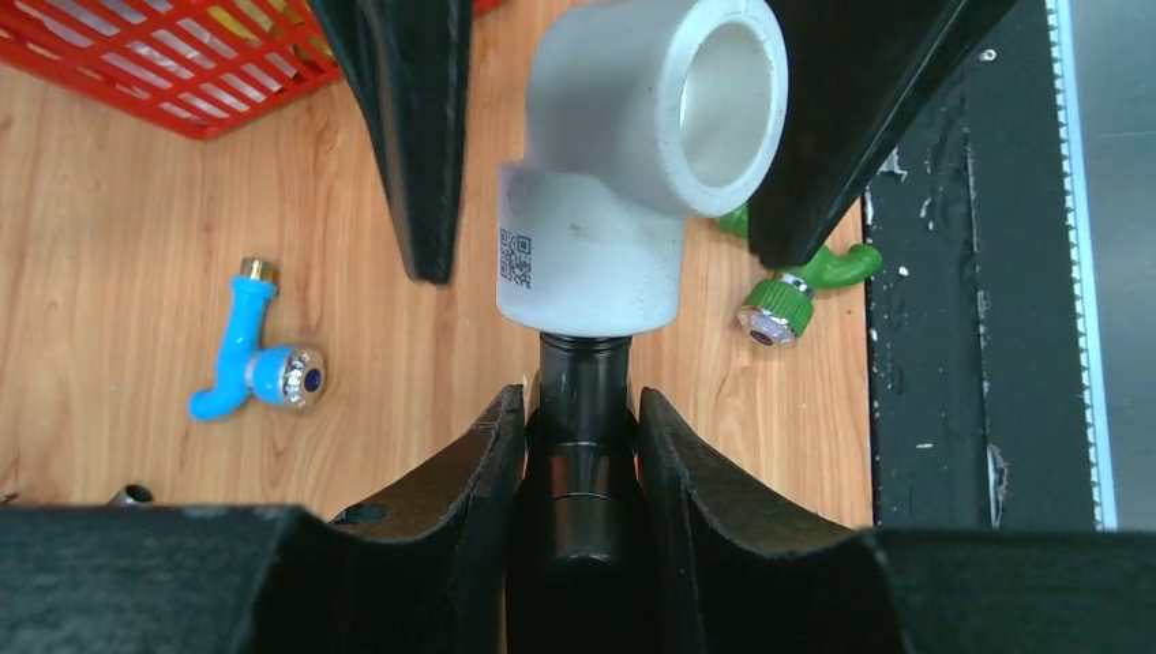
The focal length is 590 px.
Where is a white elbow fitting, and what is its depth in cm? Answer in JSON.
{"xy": [656, 94], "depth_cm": 8.1}
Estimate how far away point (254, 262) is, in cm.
37.9
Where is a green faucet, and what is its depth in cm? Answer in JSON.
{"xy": [776, 312], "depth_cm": 33.0}
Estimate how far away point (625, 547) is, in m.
0.097
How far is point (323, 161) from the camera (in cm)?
40.8
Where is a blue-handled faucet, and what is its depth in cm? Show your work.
Location: (278, 374)
Endpoints: (223, 338), (324, 372)
Size in the image = √((324 - 223)² + (372 - 338)²) = 107 px
Actual size ≈ 7.0 cm
Depth = focal length · actual size / size in the image = 590 · 7.0 / 107 = 38.6 cm
